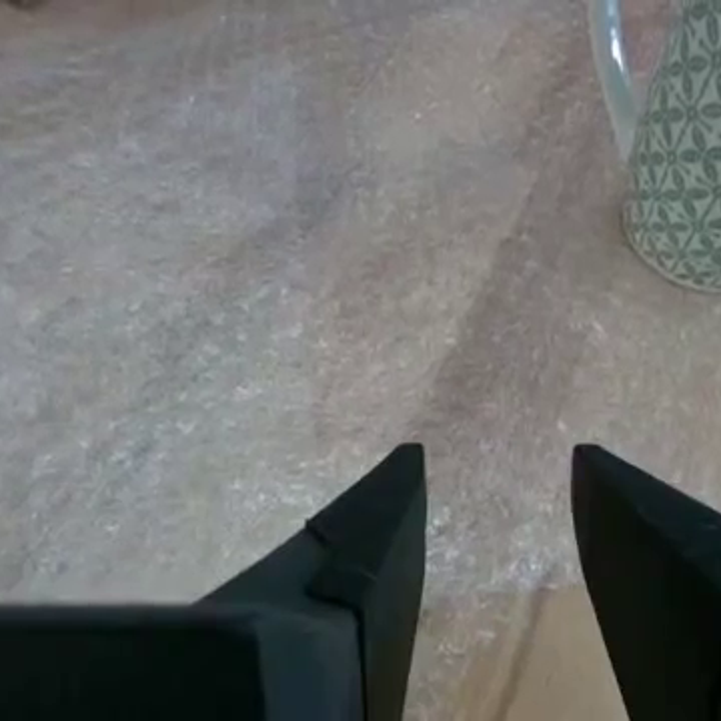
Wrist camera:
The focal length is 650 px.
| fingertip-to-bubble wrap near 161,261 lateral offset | Left by 5 inches. |
